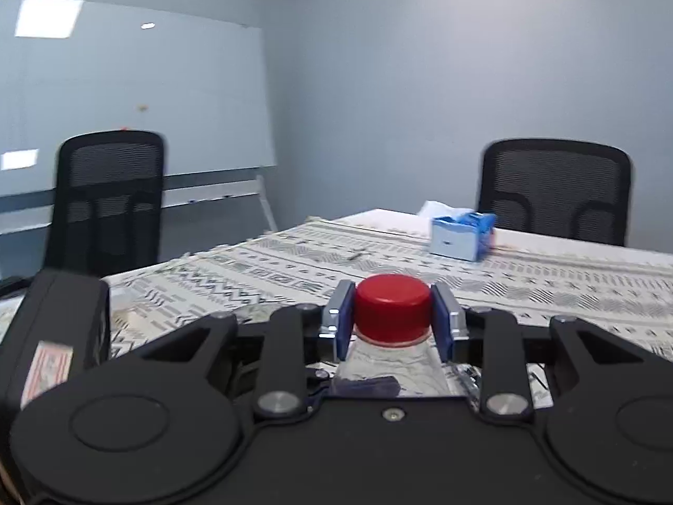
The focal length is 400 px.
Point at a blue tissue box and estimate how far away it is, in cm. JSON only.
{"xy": [464, 237], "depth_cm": 75.4}
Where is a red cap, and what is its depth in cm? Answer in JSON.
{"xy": [391, 303], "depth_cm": 12.3}
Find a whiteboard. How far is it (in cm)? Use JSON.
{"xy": [188, 79], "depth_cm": 182.4}
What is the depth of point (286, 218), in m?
2.470
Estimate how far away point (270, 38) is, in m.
2.345
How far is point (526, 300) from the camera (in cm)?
56.9
